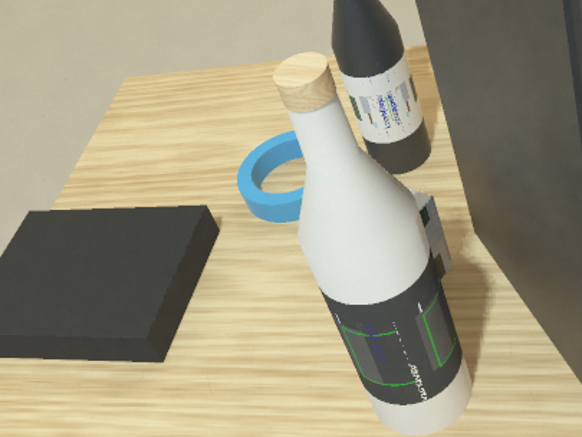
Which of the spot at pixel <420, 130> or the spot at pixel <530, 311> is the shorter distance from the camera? The spot at pixel <530, 311>.
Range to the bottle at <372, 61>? 78.4 cm.
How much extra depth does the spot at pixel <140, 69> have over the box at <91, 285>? 188.7 cm.
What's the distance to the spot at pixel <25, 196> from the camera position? 244.8 cm.
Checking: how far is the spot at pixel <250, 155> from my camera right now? 92.1 cm.
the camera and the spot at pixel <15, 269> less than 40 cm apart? No.
